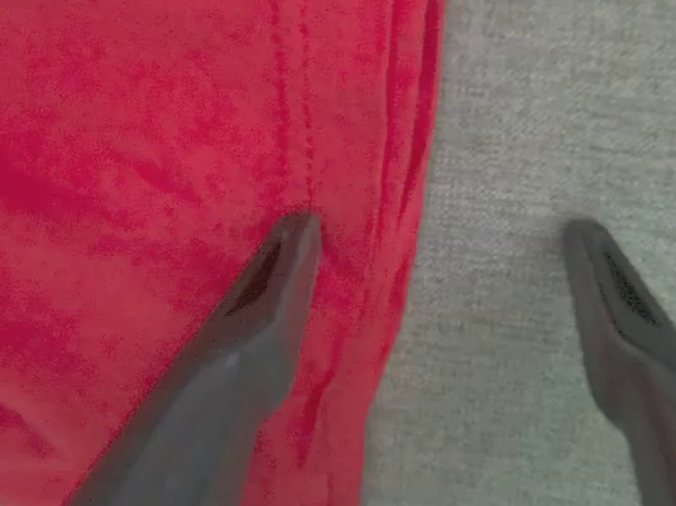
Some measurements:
From where the camera is, is pixel x=646, y=341 the more distant one compared to pixel x=474, y=270? (yes/no)
Answer:
no
From where the camera is, is pixel x=451, y=59 the more distant one compared to pixel x=86, y=322? (yes/no)
Answer:
no
Camera distance of pixel x=632, y=9 in inches? Tell me briefly.
Answer:
Close to 3.3 inches.
